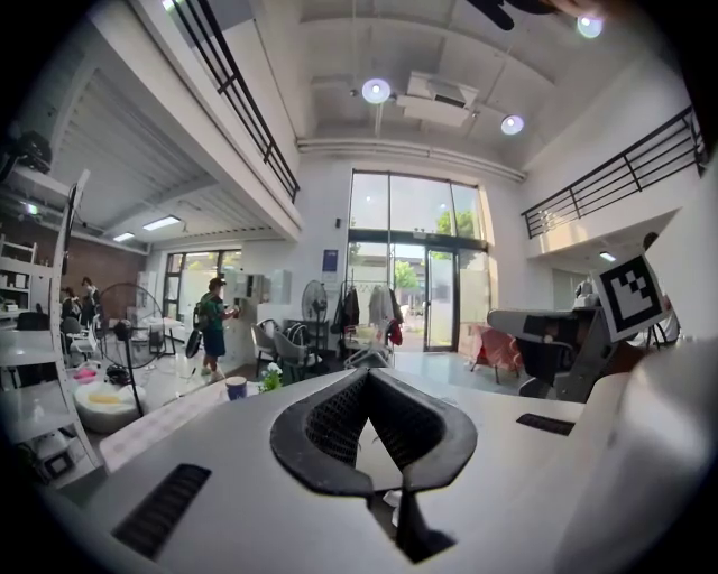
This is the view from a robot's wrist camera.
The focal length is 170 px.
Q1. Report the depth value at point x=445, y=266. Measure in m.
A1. It's 3.891 meters away.

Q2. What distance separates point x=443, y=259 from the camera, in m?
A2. Looks like 3.884 meters.

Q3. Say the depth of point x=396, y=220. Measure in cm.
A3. Close to 385.9 centimeters.

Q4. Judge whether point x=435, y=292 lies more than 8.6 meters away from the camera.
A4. no

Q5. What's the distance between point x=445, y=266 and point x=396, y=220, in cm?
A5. Just about 164.1 centimeters.

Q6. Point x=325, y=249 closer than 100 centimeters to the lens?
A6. no

